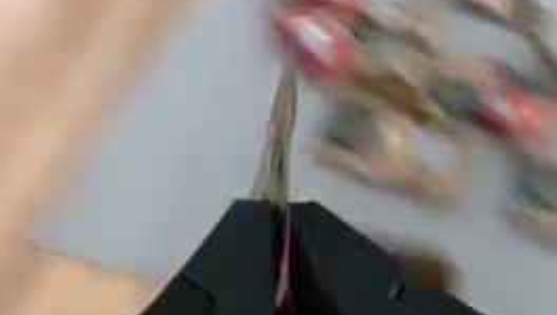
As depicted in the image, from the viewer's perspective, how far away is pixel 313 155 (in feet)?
1.193

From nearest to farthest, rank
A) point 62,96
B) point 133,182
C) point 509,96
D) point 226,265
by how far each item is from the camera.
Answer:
point 226,265 < point 133,182 < point 62,96 < point 509,96

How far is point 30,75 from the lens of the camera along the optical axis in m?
0.385

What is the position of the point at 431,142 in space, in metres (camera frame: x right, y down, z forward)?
(0.082, -0.009, 0.383)

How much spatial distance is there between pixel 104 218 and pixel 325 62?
0.591 feet

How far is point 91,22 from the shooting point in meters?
0.437

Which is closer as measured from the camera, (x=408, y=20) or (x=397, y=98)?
(x=397, y=98)

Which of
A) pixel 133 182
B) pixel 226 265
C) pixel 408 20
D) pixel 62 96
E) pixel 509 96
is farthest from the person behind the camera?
pixel 408 20

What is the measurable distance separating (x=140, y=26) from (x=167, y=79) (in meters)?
0.064

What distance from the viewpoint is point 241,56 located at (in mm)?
428

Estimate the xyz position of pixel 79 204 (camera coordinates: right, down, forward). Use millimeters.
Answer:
(-93, 22, 313)

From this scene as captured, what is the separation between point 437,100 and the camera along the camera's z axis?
1.332 feet

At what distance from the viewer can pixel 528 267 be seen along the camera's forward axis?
32.6 cm

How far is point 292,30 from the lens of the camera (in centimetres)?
44.7

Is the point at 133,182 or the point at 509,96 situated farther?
the point at 509,96

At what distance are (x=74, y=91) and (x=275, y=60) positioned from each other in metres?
0.128

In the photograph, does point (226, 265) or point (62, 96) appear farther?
point (62, 96)

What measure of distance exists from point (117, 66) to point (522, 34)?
11.25 inches

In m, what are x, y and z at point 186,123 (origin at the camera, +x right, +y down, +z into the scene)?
(-0.051, -0.019, 0.370)

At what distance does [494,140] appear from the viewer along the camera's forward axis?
39.3 cm

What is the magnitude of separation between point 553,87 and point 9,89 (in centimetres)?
33.0

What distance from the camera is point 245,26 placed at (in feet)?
1.505

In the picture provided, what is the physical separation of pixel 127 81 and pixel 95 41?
0.048m
